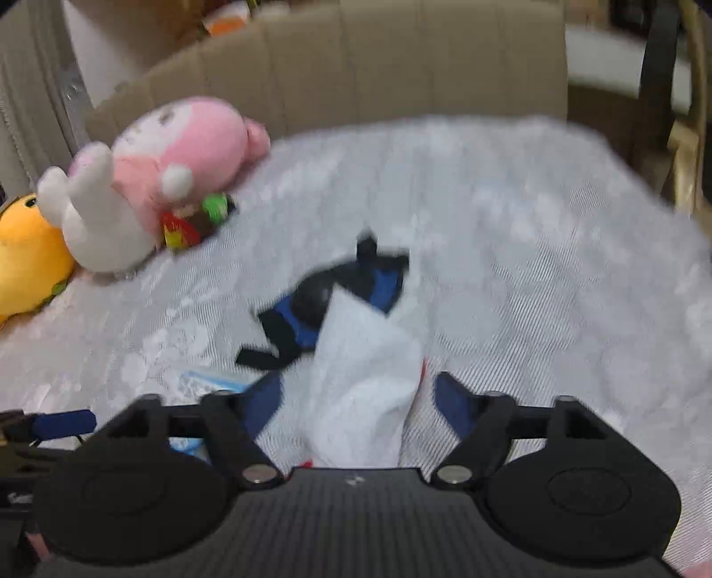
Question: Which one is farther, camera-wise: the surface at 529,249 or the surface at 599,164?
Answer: the surface at 599,164

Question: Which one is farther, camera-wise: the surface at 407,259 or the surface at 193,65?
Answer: the surface at 193,65

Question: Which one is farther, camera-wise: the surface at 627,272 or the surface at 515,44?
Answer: the surface at 515,44

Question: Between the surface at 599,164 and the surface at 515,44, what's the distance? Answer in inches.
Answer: 14.0 in

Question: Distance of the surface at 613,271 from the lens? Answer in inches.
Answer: 10.4 in

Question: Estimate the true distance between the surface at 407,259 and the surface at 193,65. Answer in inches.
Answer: 31.3 in

